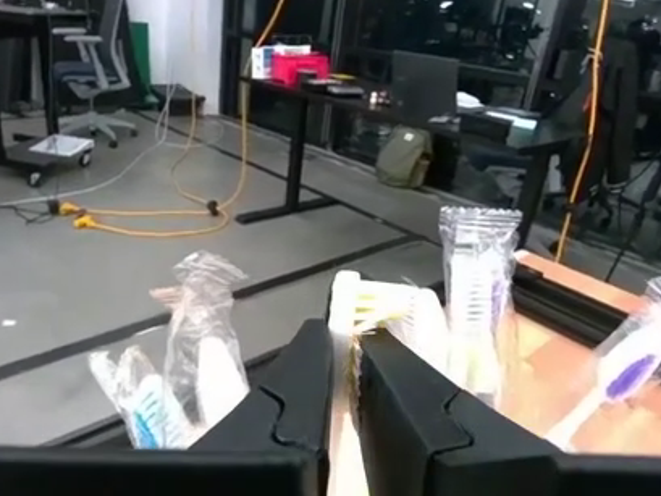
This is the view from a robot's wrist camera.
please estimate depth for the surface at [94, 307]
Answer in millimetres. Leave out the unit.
1814
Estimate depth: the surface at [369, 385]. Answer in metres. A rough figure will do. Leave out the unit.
0.09
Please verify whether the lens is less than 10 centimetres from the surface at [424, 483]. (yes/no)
Yes
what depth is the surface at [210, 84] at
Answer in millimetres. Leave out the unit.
4979
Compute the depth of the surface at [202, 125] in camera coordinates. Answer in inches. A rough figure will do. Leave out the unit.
158
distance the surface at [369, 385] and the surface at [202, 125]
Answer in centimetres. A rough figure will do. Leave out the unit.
417
